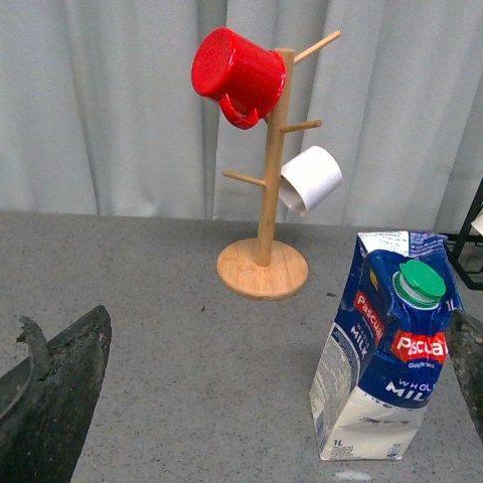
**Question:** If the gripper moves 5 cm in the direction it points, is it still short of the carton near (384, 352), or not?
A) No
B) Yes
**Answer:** B) Yes

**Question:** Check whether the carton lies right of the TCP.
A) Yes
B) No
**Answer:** A) Yes

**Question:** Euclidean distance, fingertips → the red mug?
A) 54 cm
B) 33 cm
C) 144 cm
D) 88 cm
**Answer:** B) 33 cm

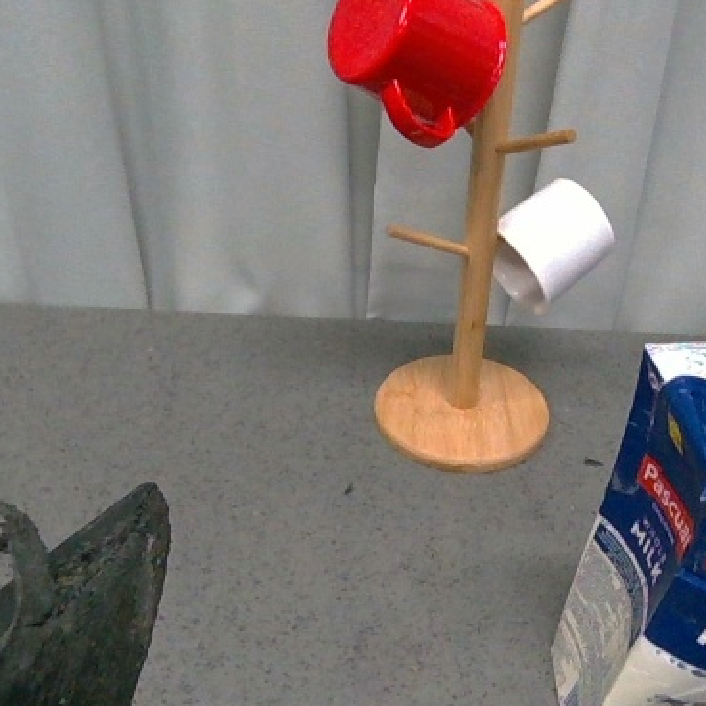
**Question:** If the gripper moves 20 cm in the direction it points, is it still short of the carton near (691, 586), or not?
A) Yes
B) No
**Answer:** B) No

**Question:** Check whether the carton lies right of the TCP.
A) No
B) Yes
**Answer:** B) Yes

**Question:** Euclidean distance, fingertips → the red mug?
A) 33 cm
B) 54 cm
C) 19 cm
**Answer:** A) 33 cm

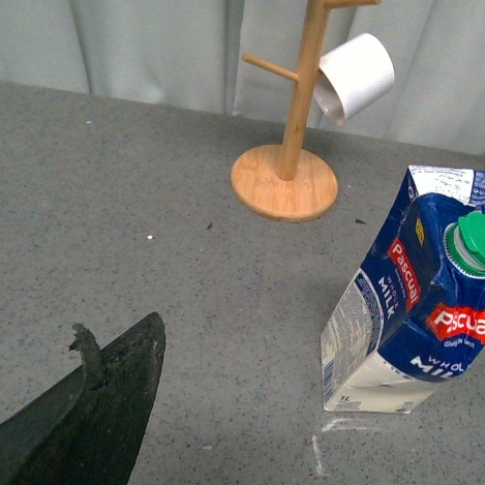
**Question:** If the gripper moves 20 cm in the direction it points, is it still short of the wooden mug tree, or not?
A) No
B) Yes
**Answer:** B) Yes

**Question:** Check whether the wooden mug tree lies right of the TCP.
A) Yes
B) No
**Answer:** B) No

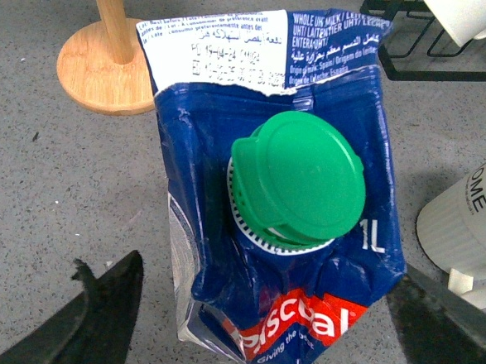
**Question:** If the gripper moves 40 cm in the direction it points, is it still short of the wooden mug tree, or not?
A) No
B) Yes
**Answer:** A) No

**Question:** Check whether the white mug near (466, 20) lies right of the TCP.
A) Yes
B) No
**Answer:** A) Yes

